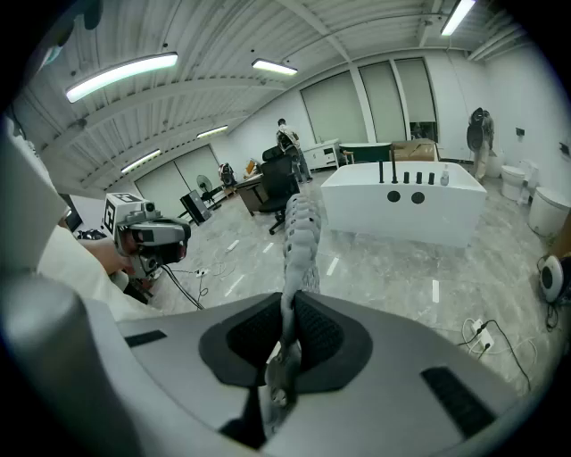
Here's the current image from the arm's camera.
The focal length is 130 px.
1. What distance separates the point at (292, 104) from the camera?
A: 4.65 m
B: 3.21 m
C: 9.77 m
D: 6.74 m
B
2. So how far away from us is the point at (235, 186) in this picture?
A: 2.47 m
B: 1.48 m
A
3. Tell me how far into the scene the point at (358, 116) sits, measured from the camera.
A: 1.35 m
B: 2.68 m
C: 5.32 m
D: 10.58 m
B
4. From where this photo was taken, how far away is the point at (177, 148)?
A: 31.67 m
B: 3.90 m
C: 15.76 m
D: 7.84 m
B
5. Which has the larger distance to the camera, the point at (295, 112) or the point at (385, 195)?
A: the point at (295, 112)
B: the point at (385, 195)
A
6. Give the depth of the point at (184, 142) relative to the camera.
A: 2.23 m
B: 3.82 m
B
